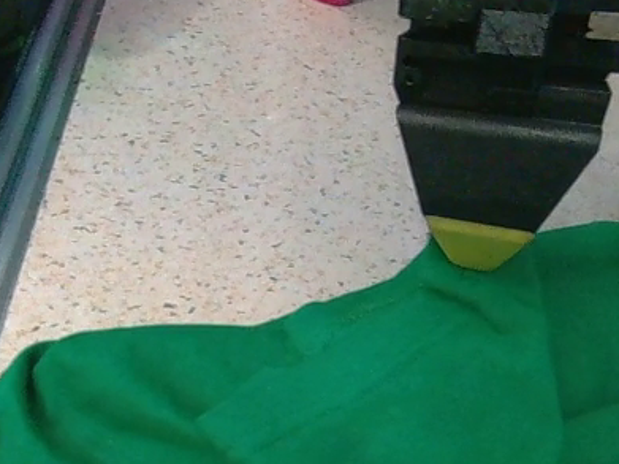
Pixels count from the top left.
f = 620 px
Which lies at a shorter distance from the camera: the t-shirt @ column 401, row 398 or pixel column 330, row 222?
Looks like the t-shirt @ column 401, row 398.

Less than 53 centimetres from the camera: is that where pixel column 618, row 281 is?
yes

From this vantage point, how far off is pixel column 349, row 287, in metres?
The camera is 0.314 metres from pixel column 349, row 287.

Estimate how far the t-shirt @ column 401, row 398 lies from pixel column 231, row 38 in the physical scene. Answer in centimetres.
That's roughly 28.3 centimetres.

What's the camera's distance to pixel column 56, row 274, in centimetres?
Around 27.5 centimetres.

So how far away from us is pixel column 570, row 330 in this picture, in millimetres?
The camera is 329 millimetres from pixel column 570, row 330.

